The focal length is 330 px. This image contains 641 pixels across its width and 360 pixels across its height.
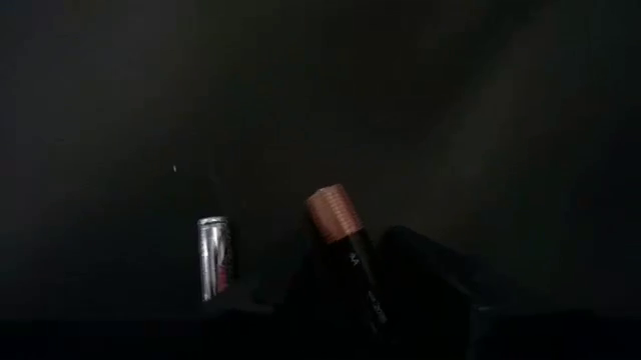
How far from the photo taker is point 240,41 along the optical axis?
0.399ft

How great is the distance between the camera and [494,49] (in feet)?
0.40

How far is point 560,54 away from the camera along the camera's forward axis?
121 millimetres

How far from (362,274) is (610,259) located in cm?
8.1

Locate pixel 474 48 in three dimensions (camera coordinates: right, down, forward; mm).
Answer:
(57, -51, 121)

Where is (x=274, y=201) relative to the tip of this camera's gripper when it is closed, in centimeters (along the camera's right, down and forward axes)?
(-2.6, -1.3, -0.2)

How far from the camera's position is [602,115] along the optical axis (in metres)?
0.12

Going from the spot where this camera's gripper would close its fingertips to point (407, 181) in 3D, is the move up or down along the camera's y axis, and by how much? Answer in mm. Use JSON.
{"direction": "up", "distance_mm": 20}

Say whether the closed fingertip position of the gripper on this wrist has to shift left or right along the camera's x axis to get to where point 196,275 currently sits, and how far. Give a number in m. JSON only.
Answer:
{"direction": "left", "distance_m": 0.050}

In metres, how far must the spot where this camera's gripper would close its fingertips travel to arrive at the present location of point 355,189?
0.02

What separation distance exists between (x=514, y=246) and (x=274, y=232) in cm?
7.7

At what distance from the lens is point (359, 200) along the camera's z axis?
10.7 cm

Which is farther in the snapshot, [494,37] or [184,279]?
[494,37]

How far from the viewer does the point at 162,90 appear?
0.383ft

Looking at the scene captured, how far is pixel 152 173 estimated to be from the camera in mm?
109

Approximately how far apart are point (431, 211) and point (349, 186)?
0.03 m

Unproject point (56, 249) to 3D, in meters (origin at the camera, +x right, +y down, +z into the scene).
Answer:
(-0.085, 0.021, 0.103)

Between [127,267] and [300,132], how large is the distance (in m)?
0.07

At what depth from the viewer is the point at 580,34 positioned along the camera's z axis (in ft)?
0.40

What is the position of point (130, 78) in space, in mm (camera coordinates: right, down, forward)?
(-70, -38, 118)

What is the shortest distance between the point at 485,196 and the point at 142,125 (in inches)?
4.74

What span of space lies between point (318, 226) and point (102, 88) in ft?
0.31

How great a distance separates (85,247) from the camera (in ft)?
0.34
